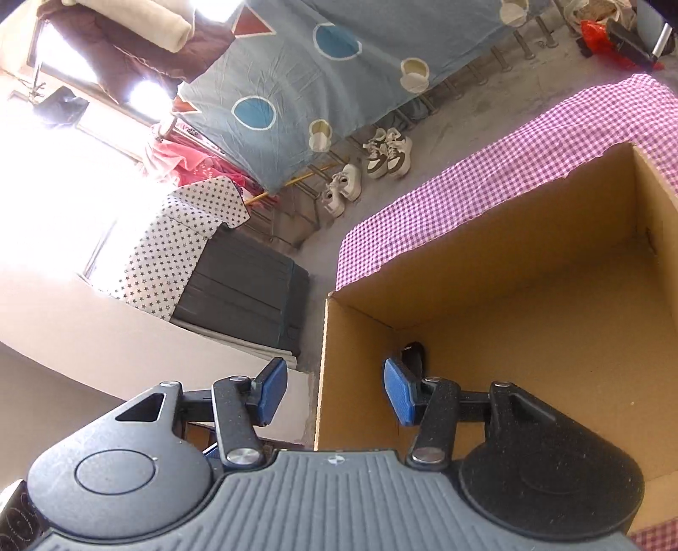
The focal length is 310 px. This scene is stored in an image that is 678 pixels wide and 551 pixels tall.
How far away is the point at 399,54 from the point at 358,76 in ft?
0.660

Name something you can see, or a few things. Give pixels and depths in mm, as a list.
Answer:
- dark cabinet (246, 293): 1175 mm

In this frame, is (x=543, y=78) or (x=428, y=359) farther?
(x=543, y=78)

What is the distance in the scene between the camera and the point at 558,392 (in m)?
0.196

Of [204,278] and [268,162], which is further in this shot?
[268,162]

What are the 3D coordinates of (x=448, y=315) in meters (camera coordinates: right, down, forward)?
(0.115, 0.027, 0.309)

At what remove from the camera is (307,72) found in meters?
1.111

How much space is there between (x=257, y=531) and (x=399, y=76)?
1.434 meters

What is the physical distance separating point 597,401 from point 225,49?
1.255 metres

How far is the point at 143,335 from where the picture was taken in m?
0.797

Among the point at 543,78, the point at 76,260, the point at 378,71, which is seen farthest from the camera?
the point at 76,260

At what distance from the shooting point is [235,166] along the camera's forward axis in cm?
160.6

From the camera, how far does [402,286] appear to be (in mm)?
279

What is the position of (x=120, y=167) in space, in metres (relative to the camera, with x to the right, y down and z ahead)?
(-1.334, -0.750, 1.519)

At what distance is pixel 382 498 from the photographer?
0.045 m

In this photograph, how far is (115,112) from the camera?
1.422m

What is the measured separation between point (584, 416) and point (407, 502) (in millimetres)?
225

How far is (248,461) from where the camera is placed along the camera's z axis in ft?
0.181
